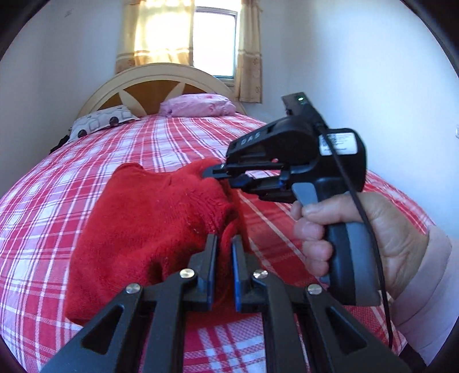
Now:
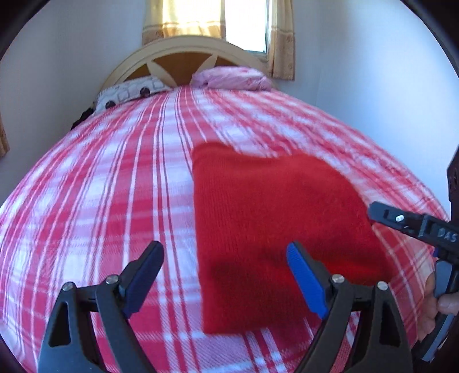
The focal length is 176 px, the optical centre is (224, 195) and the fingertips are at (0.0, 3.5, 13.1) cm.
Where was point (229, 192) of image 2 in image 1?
[113, 209]
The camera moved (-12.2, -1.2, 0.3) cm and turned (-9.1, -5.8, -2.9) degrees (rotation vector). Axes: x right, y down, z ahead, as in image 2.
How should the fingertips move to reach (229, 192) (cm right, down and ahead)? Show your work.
Match in image 1: (113, 209)
Lens distortion: too large to triangulate
Estimated depth ≈ 19.3 cm
Right of the camera = (x - centre x) * depth / focal length = (229 - 224) * 19.3 / 176 = 0.5 cm
Down from the camera = (y - centre y) * depth / focal length = (192 - 195) * 19.3 / 176 = -0.3 cm
Offset = (right, down, depth) - fingertips = (0.5, -0.3, 19.3) - (0.0, 3.5, 13.1) = (0.5, -3.8, 6.2) cm
Between the fingers? no
